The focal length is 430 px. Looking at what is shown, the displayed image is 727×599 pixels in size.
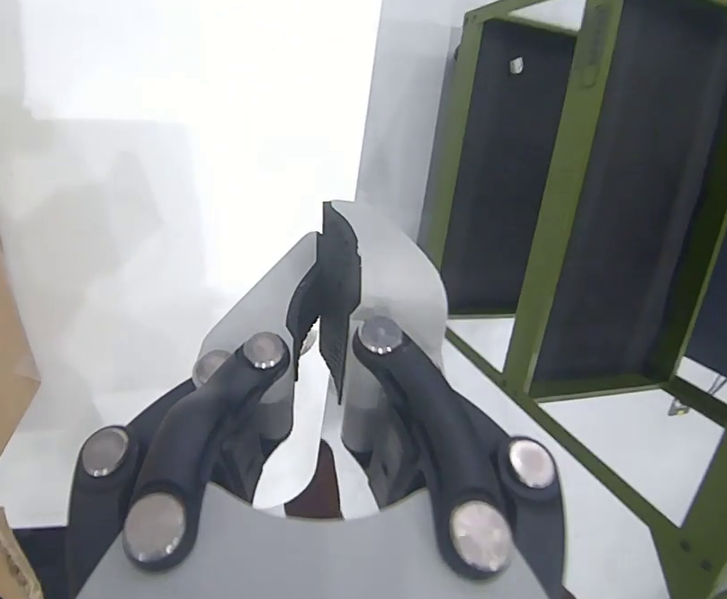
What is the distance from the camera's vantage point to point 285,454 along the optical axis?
446 millimetres

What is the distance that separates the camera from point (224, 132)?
0.306 metres

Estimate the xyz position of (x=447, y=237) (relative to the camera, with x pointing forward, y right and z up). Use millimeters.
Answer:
(951, 181, 136)

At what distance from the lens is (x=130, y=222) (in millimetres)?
311

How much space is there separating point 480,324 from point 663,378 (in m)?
0.456

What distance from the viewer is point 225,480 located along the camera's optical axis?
0.077 m

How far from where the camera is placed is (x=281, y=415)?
8.9cm

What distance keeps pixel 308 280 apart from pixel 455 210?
0.871m

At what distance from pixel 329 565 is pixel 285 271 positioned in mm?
67

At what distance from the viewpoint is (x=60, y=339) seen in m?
0.331

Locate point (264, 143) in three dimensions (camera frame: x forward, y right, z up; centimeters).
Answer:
(31.9, -7.9, 12.1)

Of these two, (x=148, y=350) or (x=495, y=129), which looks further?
(x=495, y=129)

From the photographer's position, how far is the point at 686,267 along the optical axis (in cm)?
82.1

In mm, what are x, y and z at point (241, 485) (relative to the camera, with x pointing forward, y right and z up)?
(84, -23, -35)

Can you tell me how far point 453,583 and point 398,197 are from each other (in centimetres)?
100.9

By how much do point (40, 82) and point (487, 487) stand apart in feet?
1.144

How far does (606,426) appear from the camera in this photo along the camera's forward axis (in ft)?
5.347

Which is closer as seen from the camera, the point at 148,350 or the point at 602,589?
the point at 148,350

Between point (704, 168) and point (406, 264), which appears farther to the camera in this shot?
point (704, 168)

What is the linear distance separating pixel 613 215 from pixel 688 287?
0.831 ft

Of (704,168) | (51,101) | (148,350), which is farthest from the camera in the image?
(704,168)

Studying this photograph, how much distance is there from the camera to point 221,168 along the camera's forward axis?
317 millimetres

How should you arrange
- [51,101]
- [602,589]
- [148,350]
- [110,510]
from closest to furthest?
[110,510]
[51,101]
[148,350]
[602,589]
